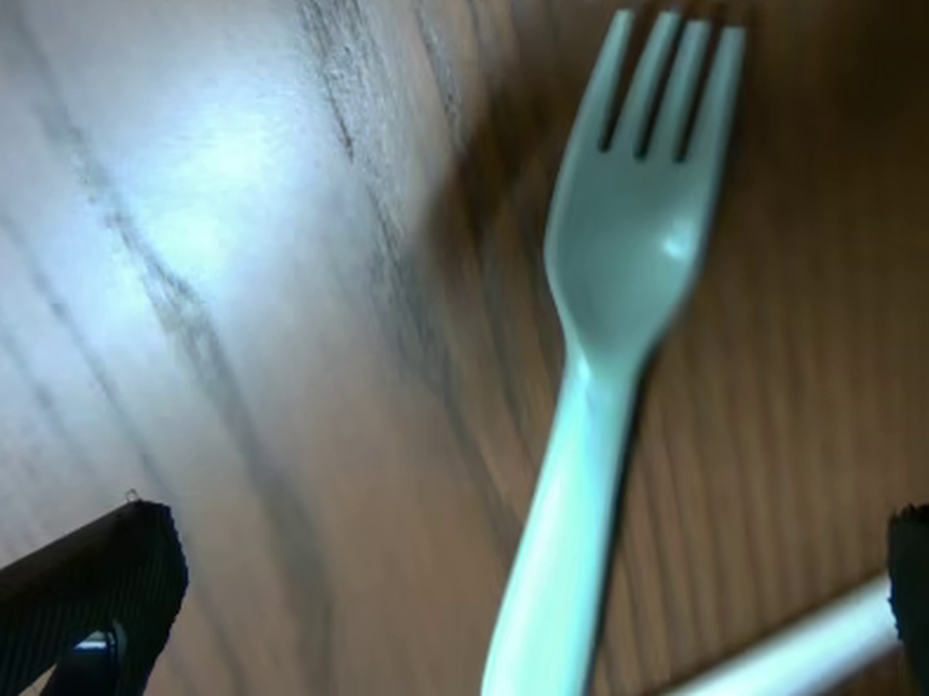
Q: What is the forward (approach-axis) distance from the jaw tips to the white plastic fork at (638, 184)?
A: Around 0.048 m to go.
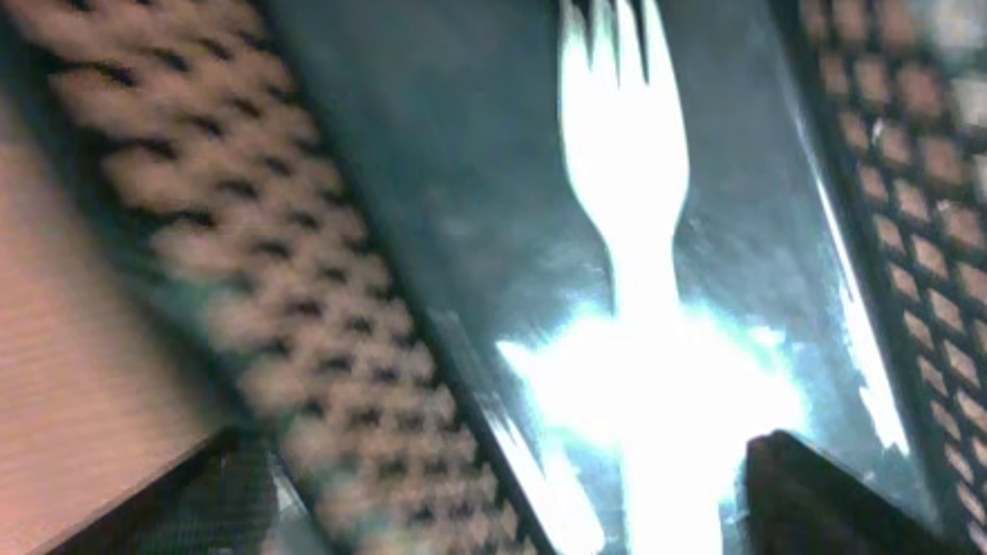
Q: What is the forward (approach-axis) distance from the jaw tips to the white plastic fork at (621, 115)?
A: Around 0.094 m to go.
